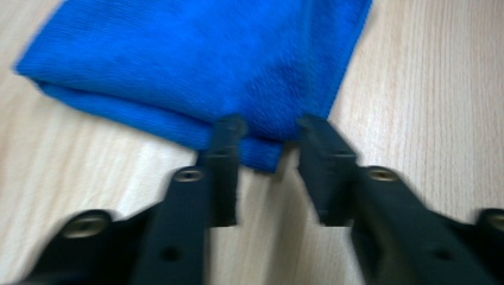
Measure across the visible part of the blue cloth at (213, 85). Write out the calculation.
Physical span ~ 15.2 cm
Edges: (38, 85), (338, 85)
Span in the image = 338 - 38 = 300 px
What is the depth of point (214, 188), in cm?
7.9
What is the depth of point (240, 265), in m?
0.107
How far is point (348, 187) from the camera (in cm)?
7.9
